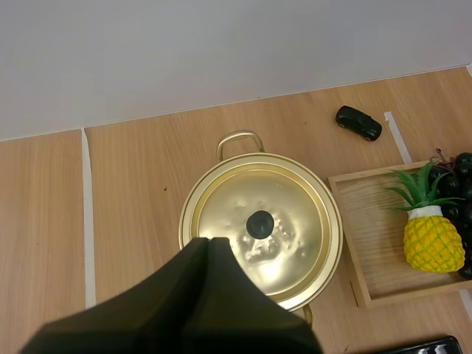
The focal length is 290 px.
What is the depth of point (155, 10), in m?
0.267
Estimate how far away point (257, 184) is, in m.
0.321
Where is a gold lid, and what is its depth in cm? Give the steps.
Location: (289, 221)
Edge pixels: (197, 180), (338, 262)
Span in pixels = √((338 − 197)² + (262 − 180)²) = 163 px
Real span ≈ 17.1 cm
Depth = focal length × real span ÷ span in pixels = 290 × 17.1 ÷ 163 = 30.4 cm
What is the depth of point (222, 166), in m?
0.325
